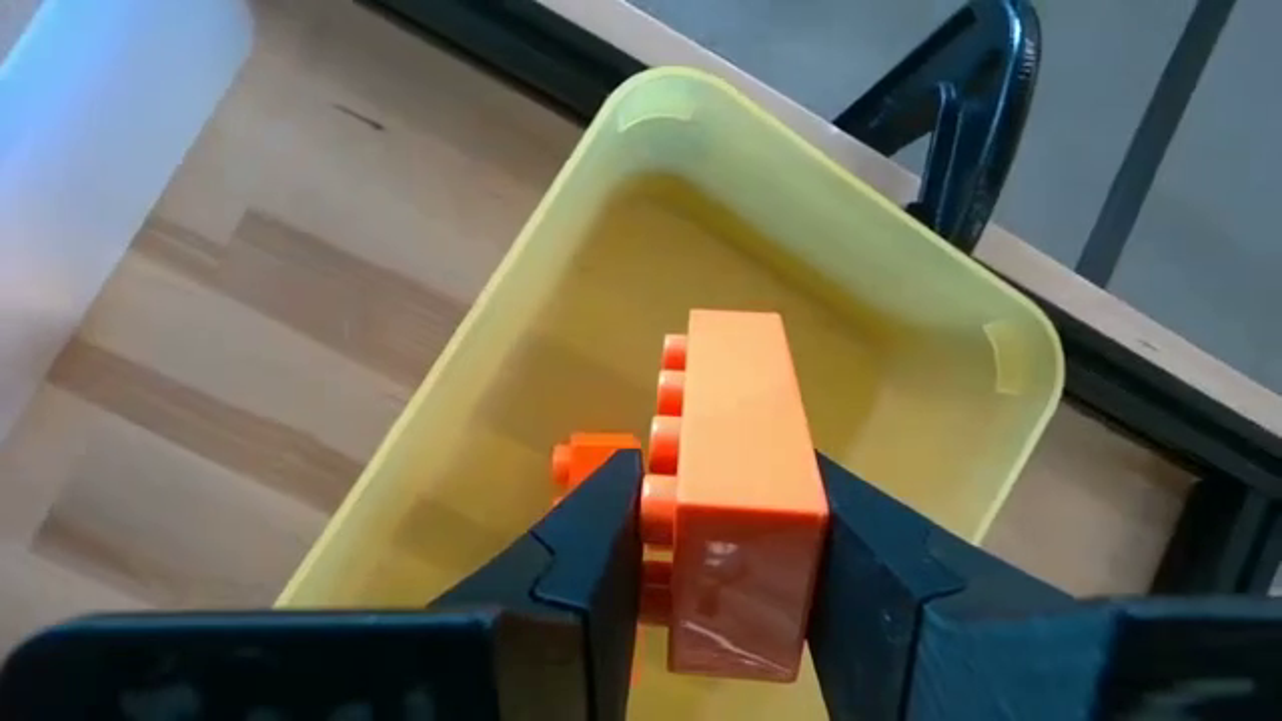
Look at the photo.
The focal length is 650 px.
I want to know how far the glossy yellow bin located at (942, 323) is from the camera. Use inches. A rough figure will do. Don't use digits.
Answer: seven inches
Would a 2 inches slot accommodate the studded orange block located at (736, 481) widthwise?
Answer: yep
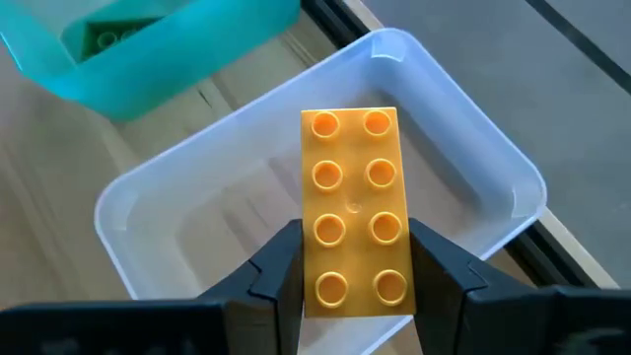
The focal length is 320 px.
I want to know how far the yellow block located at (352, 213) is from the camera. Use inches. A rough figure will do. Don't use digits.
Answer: four inches
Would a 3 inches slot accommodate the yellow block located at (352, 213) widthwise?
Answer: yep
